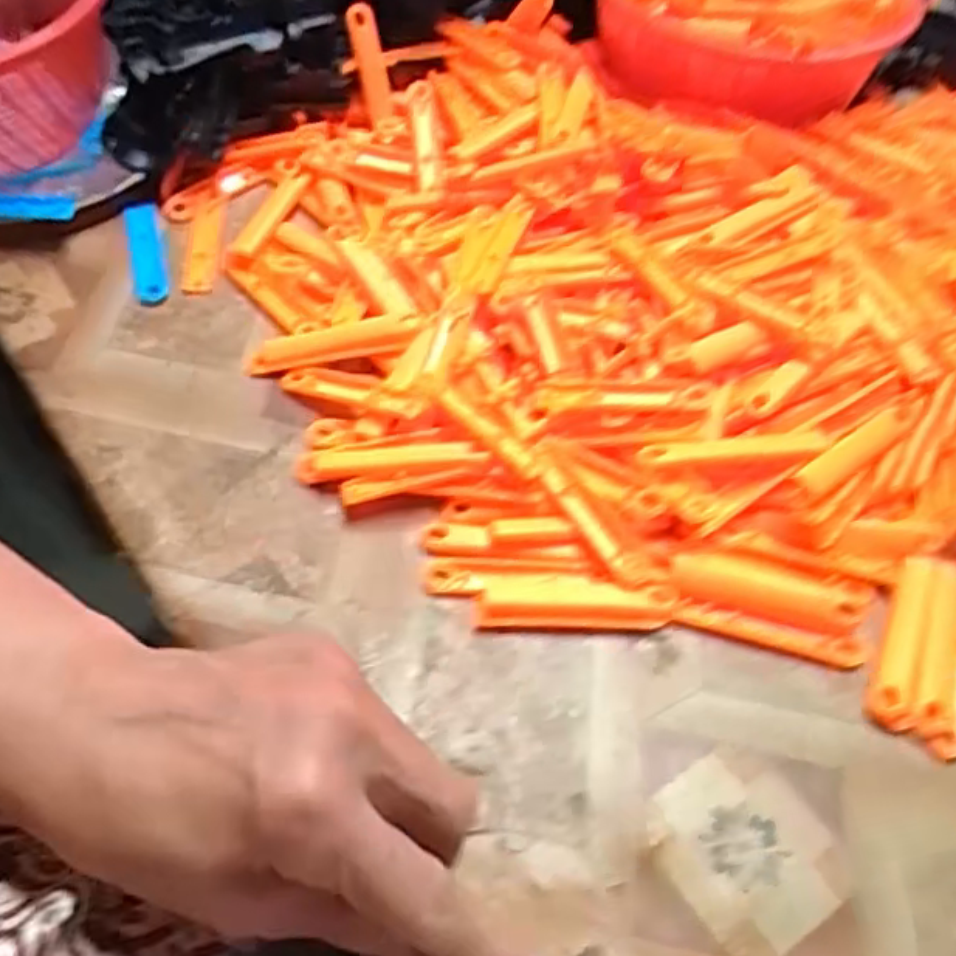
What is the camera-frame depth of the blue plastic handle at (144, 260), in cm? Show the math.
Edges: (141, 204), (154, 306)
Real span across the line of sight ~ 5.3 cm
Apparent span = sqrt((154 - 141)**2 + (306 - 204)**2) = 103 px
Focal length ~ 880 px
Depth = focal length * real span / apparent span = 880 * 5.3 / 103 = 45.3 cm
